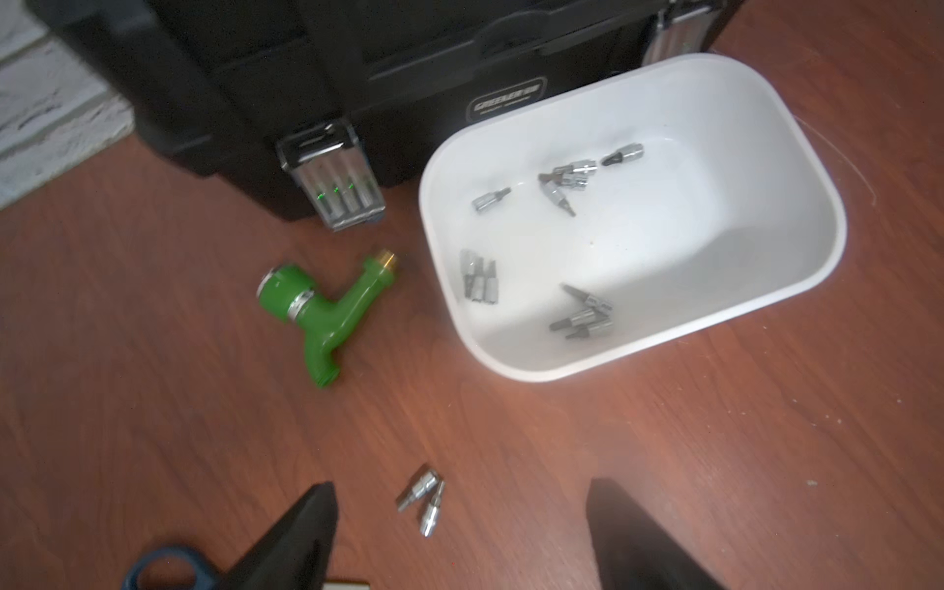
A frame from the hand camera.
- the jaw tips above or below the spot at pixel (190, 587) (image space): Above
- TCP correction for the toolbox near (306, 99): 8.6 cm left, 9.9 cm up
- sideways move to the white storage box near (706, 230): 19.3 cm right
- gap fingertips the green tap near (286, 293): 20.5 cm
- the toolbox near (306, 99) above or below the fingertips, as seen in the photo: Above
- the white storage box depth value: 26.4 cm
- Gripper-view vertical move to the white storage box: Up
